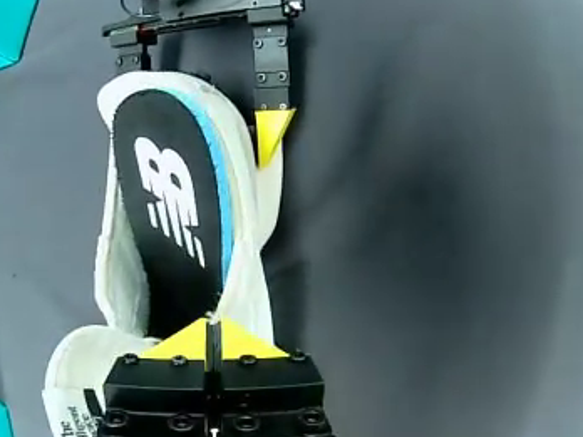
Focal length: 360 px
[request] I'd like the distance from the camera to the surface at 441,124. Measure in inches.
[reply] 9.0 inches
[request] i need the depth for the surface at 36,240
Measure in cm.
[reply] 26.4 centimetres
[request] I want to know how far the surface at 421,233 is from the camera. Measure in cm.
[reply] 23.0 centimetres
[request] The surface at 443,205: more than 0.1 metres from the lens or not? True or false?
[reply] true
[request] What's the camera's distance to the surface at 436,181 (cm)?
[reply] 22.9 centimetres
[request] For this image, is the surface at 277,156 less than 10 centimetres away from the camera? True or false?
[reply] false
